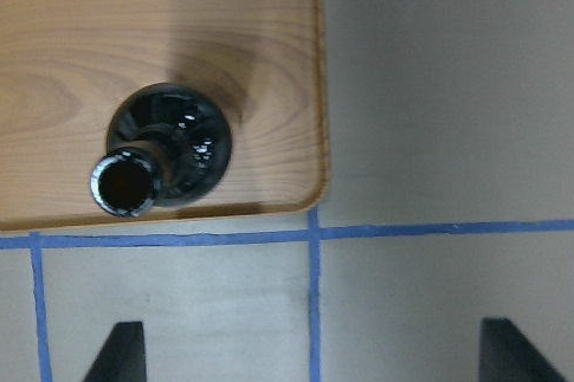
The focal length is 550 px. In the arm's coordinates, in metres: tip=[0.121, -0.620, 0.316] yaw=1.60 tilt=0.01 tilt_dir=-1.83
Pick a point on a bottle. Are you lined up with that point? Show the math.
Bottle: pixel (169, 134)
Spot straight below the gripper: (284, 165)
Gap right in the picture ≈ -0.075 m
Gap up in the picture ≈ 0.039 m
Picture right, in the arm's axes = (cos(yaw), sin(yaw)) = (cos(1.60), sin(1.60)) = (-0.029, 1.000)
Picture up, in the arm's axes = (-sin(yaw), cos(yaw)) = (-1.000, -0.029)
Move = gap right · picture right + gap up · picture up = -0.075 · (-0.029, 1.000) + 0.039 · (-1.000, -0.029) = (-0.037, -0.076) m
Target = tip + move = (0.121, -0.620) + (-0.037, -0.076) = (0.084, -0.696) m
Length of the move = √((-0.037)² + (-0.076)²) = 0.085 m
Lined up (within 0.02 m)? 0.085 ≥ 0.02, so no
